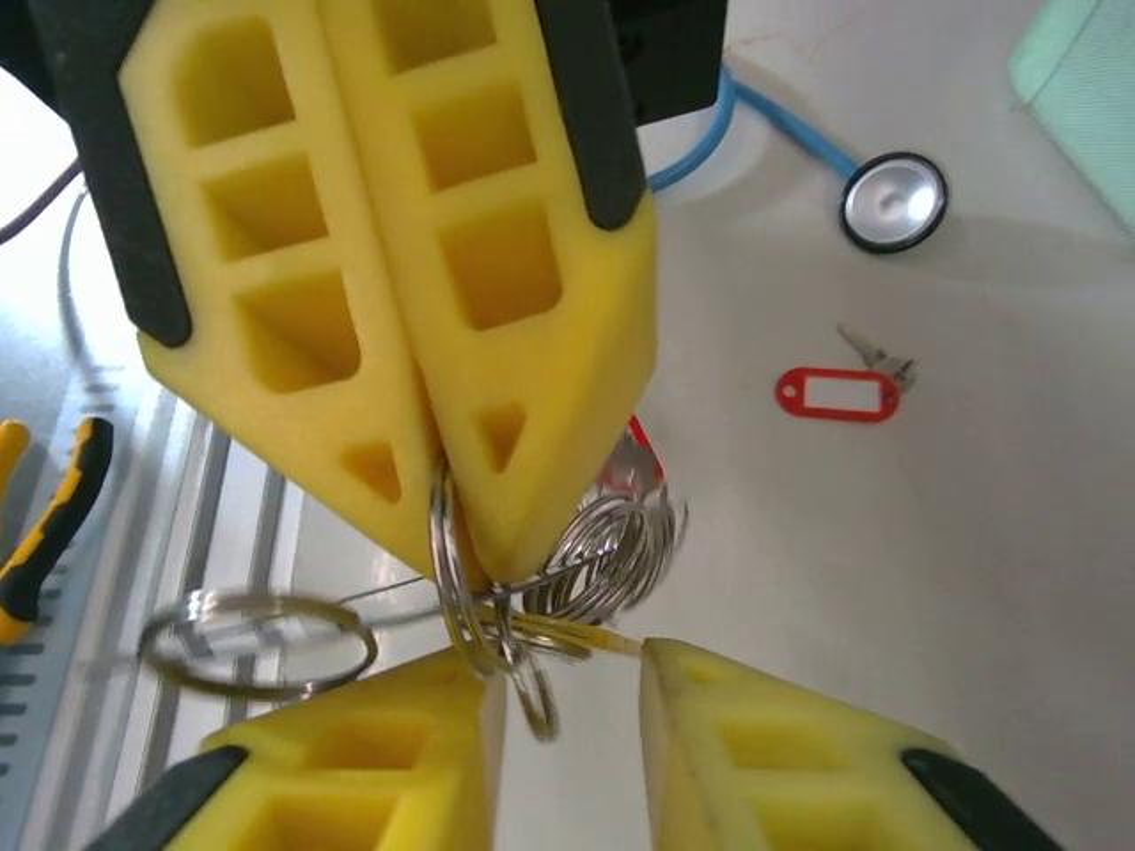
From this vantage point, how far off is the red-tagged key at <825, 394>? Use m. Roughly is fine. Roughly 0.29m from the viewpoint.
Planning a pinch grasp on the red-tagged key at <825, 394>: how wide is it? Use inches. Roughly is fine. Just about 1in.
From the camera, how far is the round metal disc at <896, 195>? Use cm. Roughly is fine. 31cm.
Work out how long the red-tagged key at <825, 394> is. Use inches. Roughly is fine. Approximately 2in.
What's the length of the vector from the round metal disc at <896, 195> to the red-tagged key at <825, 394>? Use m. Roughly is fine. Straight line: 0.10m.
